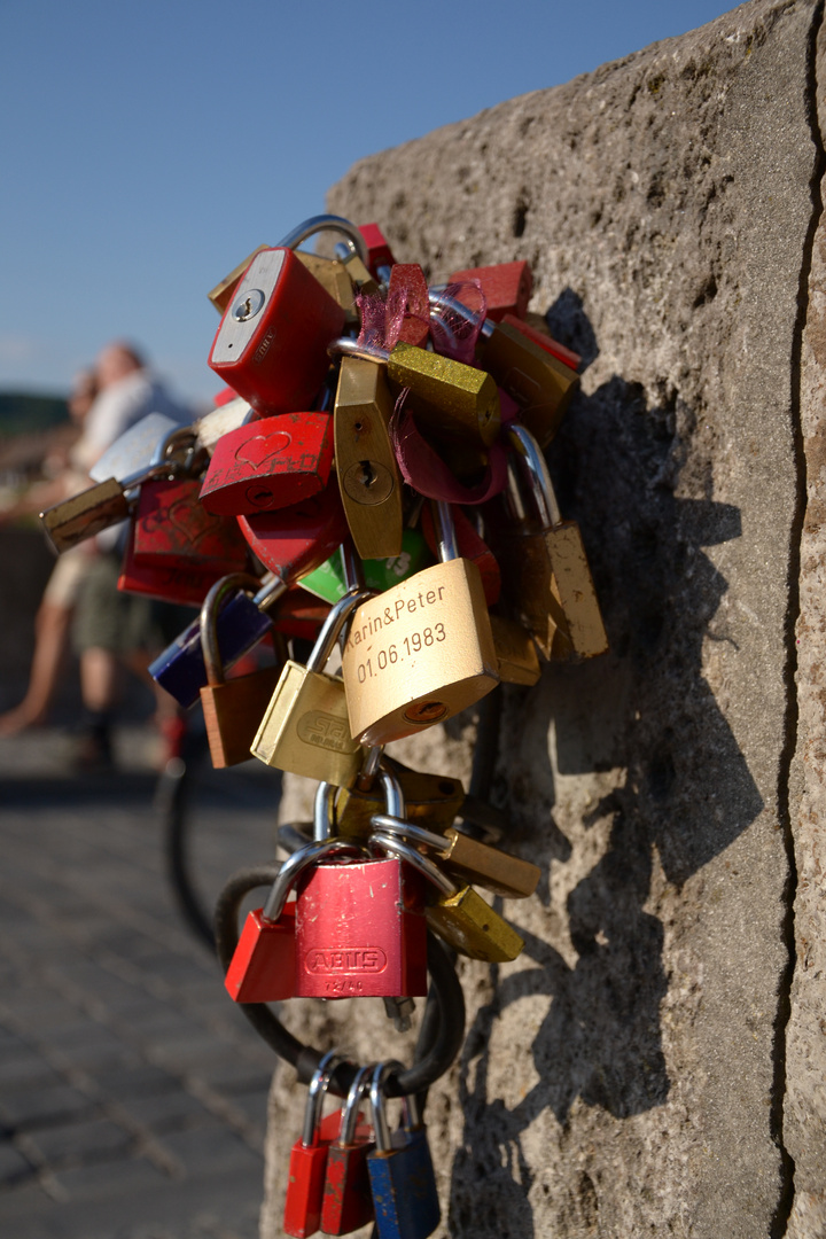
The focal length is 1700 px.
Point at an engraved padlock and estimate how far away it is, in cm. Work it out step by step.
Position in the image: (419, 648)
Endpoints: (369, 742), (449, 507)
Span in the image = √((449 - 369)² + (742 - 507)²) = 248 px
True span ≈ 7.2 cm
Distance = focal length · true span / span in the image = 1700 · 7.2 / 248 = 49.4 cm
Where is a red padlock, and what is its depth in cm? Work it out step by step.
Position in the image: (277, 334)
Endpoints: (266, 413), (287, 249)
Span in the image = √((287 - 266)² + (413 - 249)²) = 165 px
True span ≈ 5.0 cm
Distance = focal length · true span / span in the image = 1700 · 5.0 / 165 = 51.5 cm
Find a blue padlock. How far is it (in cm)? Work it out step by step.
Position in the image: (231, 639)
Endpoints: (162, 687), (282, 582)
Span in the image = √((282 - 162)² + (687 - 582)²) = 159 px
True span ≈ 5.3 cm
Distance = focal length · true span / span in the image = 1700 · 5.3 / 159 = 56.7 cm
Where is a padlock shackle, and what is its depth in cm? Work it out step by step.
Position in the image: (212, 621)
Endpoints: (207, 683), (233, 573)
Span in the image = √((233 - 207)² + (683 - 573)²) = 113 px
True span ≈ 3.7 cm
Distance = focal length · true span / span in the image = 1700 · 3.7 / 113 = 55.7 cm
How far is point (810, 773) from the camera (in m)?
0.505
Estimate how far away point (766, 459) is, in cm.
51.8
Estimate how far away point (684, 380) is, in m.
0.546
